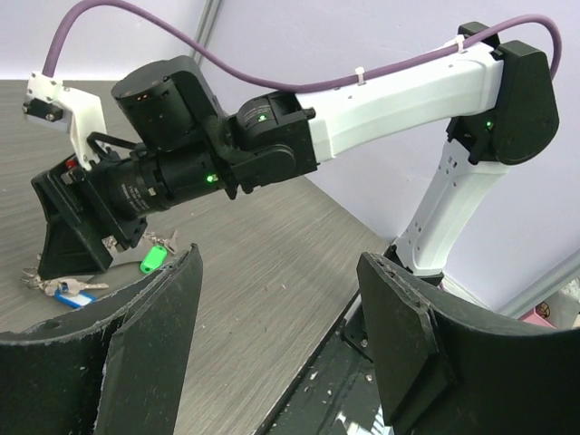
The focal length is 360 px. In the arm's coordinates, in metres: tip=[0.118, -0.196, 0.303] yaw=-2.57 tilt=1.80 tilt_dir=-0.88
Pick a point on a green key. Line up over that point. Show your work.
Green key: at (154, 258)
Where the gripper would land: below the image
Gap right in the image ≈ -0.061 m
Gap up in the image ≈ 0.246 m
Image right, in the arm's axes = (cos(yaw), sin(yaw)) = (cos(-2.57), sin(-2.57)) = (-0.841, -0.541)
Image up, in the arm's axes = (-sin(yaw), cos(yaw)) = (0.541, -0.841)
Move = gap right · image right + gap up · image up = -0.061 · (-0.841, -0.541) + 0.246 · (0.541, -0.841) = (0.184, -0.174) m
Goal = tip + move = (0.118, -0.196) + (0.184, -0.174) = (0.302, -0.370) m
Distance to move = √(0.184² + (-0.174)²) = 0.253 m
Already lined up (within 0.02 m)? 0.253 ≥ 0.02, so no
